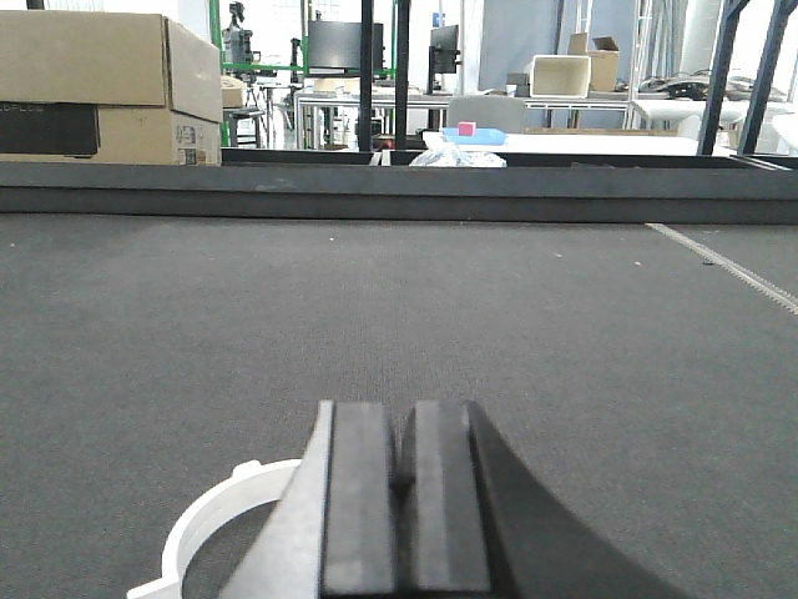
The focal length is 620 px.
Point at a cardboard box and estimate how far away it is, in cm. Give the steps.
Position in the image: (40, 131)
Endpoints: (109, 162), (110, 107)
Size in pixels = sqrt((110 - 109)**2 + (162 - 107)**2) = 55 px
True size ~ 8.2 cm
Distance = focal length * true size / size in pixels = 620 * 8.2 / 55 = 92.4 cm
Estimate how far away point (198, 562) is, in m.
0.308
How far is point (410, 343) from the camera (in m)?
0.547
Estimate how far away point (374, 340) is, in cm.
55.2
